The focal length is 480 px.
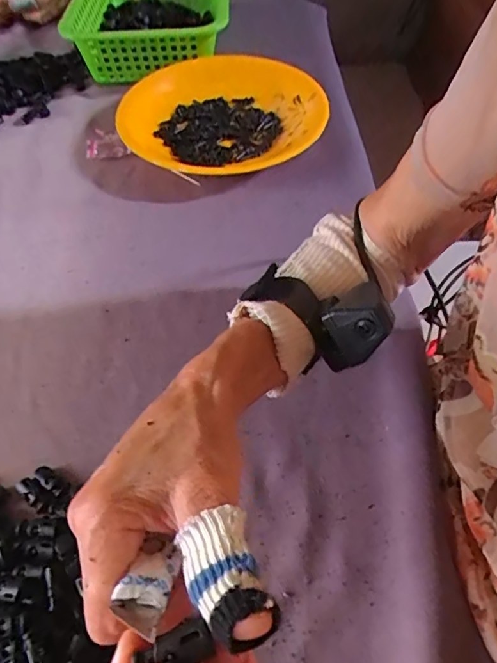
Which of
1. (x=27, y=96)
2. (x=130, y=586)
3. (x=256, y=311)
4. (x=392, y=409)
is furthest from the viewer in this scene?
(x=27, y=96)

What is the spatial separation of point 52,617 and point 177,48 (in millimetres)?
665

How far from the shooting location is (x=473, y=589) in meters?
0.294

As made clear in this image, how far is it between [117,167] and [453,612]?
1.749ft

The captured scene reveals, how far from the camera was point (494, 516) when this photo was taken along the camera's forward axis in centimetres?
28.3

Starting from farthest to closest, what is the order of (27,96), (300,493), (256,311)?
1. (27,96)
2. (300,493)
3. (256,311)

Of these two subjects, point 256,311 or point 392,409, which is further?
point 392,409

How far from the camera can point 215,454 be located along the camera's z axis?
0.193m

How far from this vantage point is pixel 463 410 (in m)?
0.320

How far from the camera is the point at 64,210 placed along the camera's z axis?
0.520 m

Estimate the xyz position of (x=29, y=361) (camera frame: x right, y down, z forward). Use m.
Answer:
(-0.190, 0.026, 0.409)

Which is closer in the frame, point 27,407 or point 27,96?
point 27,407

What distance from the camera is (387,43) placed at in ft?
4.943

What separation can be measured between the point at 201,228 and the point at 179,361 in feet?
0.509

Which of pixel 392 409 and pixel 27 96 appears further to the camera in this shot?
pixel 27 96

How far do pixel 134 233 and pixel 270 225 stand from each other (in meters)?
0.144

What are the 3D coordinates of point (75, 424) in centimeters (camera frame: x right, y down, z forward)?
(-13.8, 7.4, 37.8)

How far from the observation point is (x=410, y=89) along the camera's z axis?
5.243ft

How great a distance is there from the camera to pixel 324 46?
2.501ft

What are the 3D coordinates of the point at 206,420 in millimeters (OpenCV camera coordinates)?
(-18, 38, 207)

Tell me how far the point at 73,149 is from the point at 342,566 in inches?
21.42

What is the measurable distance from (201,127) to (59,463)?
17.52 inches

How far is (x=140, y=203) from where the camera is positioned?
535 millimetres
